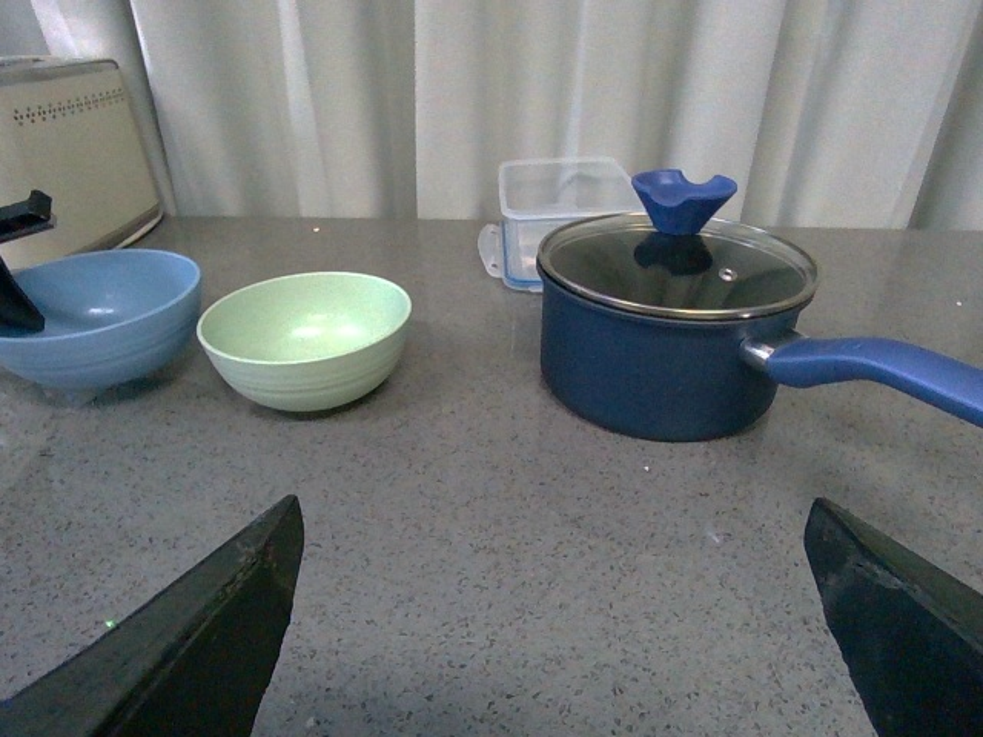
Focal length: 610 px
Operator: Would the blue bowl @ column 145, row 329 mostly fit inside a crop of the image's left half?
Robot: Yes.
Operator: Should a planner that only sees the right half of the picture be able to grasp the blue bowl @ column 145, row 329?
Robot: No.
